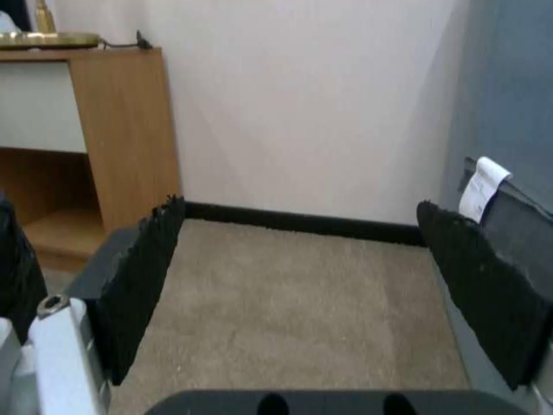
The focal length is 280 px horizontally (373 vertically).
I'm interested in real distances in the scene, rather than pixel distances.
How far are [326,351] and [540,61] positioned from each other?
0.577 metres

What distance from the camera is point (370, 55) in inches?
29.16

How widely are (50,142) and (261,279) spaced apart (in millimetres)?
566

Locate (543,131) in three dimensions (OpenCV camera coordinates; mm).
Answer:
(511, -112, 534)

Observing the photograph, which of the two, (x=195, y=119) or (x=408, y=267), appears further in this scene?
(x=195, y=119)

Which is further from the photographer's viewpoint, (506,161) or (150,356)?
(150,356)

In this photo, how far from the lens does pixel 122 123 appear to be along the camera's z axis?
72.4cm

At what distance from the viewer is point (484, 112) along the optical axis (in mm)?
562

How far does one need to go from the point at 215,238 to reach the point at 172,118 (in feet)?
1.107

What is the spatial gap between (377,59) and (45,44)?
812mm

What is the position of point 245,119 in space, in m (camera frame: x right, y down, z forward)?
(-0.098, -0.209, 0.880)

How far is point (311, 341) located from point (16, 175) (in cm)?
91.0

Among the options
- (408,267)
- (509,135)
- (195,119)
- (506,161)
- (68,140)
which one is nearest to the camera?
(506,161)

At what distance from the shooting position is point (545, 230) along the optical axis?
31.3cm

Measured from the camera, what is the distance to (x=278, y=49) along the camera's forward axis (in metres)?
0.795

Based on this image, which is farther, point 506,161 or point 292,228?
point 292,228

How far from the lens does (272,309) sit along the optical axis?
2.206ft

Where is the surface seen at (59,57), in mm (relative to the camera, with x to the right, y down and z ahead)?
(-450, -234, 577)

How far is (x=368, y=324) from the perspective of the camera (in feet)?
2.065

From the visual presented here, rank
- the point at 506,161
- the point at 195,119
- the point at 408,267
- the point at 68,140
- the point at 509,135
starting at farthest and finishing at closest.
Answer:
the point at 195,119 → the point at 408,267 → the point at 68,140 → the point at 509,135 → the point at 506,161

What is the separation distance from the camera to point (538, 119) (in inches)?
21.03

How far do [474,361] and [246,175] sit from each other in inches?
27.15

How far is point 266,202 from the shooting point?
0.942 metres
